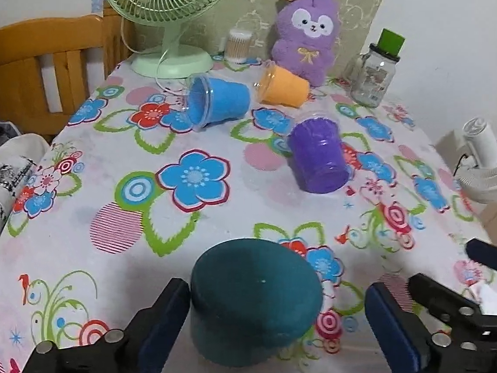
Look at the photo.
Q: If you measured from the camera, would the purple cup at (314, 137) or the purple plush toy at (307, 25) be closer?
A: The purple cup is in front.
Q: How wide does the purple cup at (314, 137) measure in inches?
A: 2.3 inches
Q: What's the physical length of the purple cup at (314, 137) in inches?
A: I'd guess 3.7 inches.
Q: Depth to the teal cup at (256, 294), please. [inches]
A: The teal cup at (256, 294) sits about 4.4 inches away.
